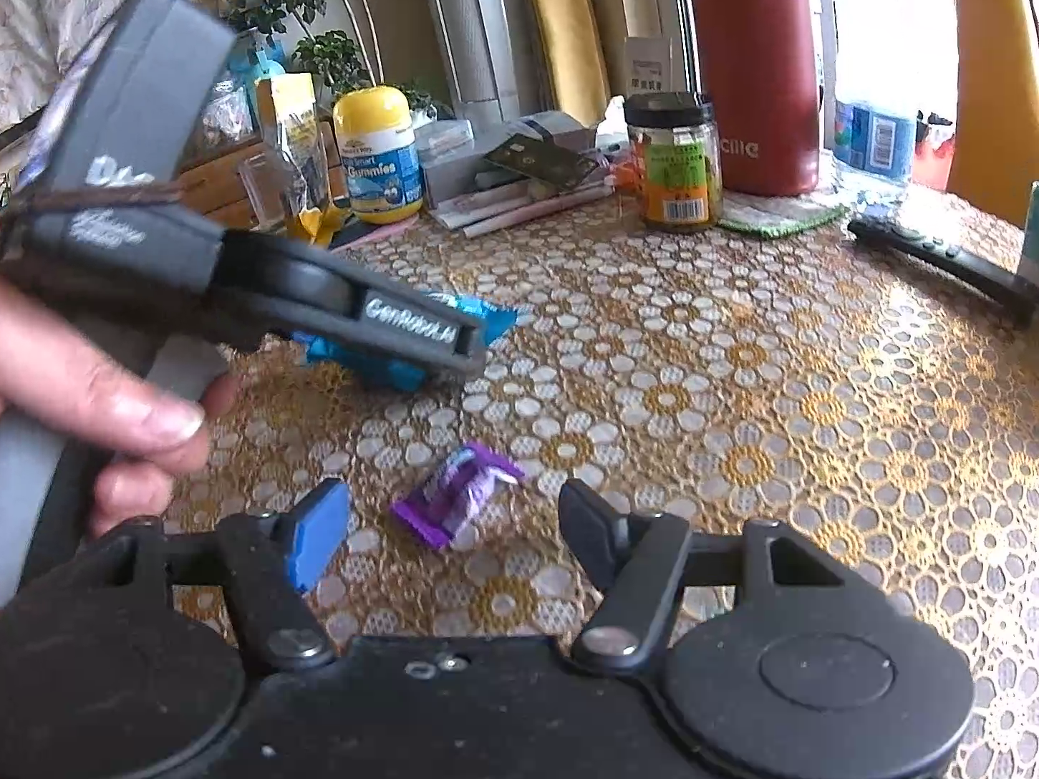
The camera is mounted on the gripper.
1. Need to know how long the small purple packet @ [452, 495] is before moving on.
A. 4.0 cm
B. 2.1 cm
A
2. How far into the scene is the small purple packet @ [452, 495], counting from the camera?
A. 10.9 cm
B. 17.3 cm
B
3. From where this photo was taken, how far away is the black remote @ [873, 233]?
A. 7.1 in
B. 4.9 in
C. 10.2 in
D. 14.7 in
C
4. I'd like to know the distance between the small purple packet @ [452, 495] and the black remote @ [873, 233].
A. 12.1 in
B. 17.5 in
A
